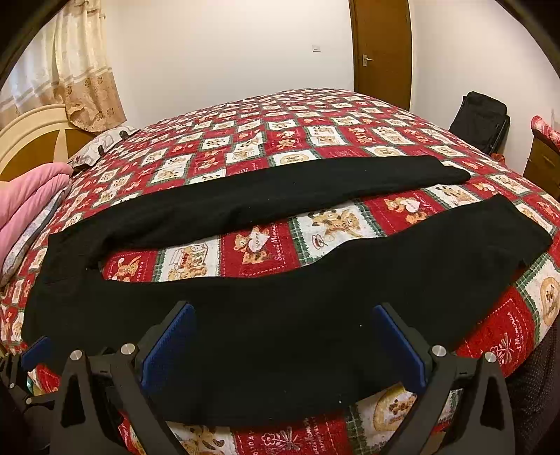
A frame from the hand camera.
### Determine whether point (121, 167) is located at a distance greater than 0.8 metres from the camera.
no

